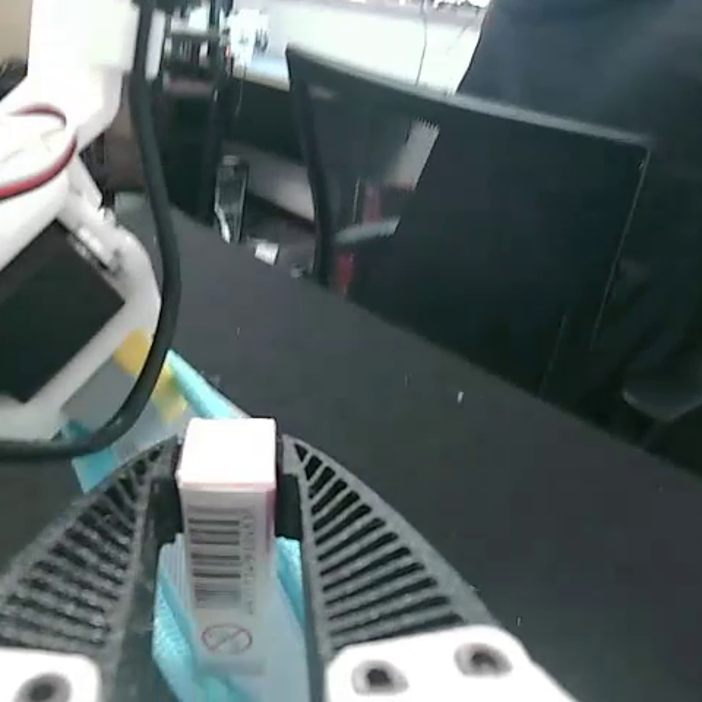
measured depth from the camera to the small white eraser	13 cm.
